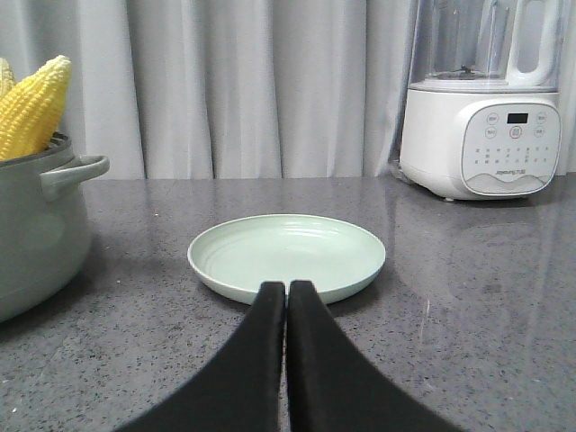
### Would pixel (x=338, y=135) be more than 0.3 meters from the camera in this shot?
yes

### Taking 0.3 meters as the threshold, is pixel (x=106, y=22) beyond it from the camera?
yes

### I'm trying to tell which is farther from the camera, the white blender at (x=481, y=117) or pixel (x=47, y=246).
the white blender at (x=481, y=117)

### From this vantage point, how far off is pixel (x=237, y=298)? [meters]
approximately 0.375 meters

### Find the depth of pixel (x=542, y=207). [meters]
approximately 0.657 meters

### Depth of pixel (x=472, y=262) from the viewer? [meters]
approximately 0.479 meters

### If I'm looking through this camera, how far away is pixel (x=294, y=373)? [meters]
approximately 0.090 meters

